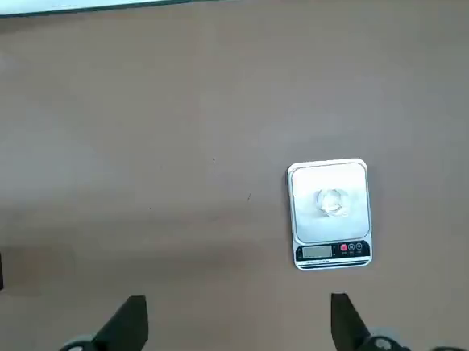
> I'd like the distance from the camera to the cup @ (x=330, y=200).
(A) 81.6 inches
(B) 22.4 inches
(C) 34.5 inches
(D) 53.0 inches
(B) 22.4 inches
> how far left-right is the cup @ (x=330, y=200) relative to the hand
(A) 5.4 inches to the left
(B) 5.4 inches to the right
(B) 5.4 inches to the right
